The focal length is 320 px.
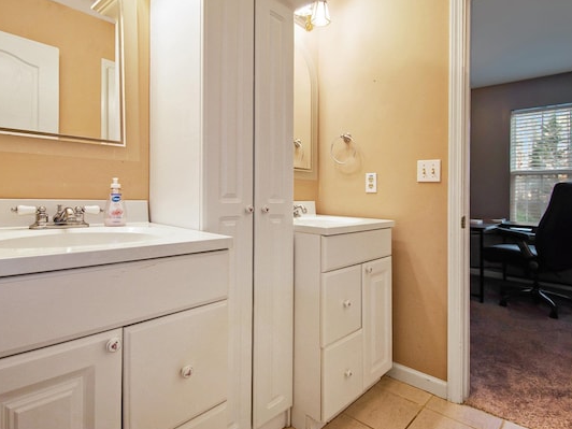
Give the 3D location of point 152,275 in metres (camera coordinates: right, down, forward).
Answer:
(-0.31, 0.14, 0.75)

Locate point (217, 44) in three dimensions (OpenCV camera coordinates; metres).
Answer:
(-0.23, -0.57, 1.08)

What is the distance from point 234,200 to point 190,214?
158 millimetres

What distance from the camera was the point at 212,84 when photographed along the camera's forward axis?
3.50 feet

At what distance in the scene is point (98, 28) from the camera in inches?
46.5

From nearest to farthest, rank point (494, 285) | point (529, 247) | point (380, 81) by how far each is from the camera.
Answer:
point (380, 81) < point (529, 247) < point (494, 285)

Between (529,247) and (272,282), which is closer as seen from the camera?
(272,282)

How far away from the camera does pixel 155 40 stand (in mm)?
1263

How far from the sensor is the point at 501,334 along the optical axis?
237 centimetres

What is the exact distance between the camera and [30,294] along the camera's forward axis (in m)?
0.59

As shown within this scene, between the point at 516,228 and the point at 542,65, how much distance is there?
67.2 inches

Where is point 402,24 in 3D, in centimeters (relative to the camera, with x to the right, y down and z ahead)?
(62, -101, 171)

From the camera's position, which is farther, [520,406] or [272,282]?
[520,406]

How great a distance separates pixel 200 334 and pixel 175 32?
1.04 meters

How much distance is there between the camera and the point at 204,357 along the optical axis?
0.84 metres

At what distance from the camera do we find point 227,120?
112cm

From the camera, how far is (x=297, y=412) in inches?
53.9

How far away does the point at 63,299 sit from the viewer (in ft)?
2.04

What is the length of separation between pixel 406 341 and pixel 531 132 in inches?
133

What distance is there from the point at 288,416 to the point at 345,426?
0.81ft

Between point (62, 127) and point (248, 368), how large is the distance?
108cm

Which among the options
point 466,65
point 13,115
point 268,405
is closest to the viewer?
point 13,115

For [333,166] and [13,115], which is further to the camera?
[333,166]
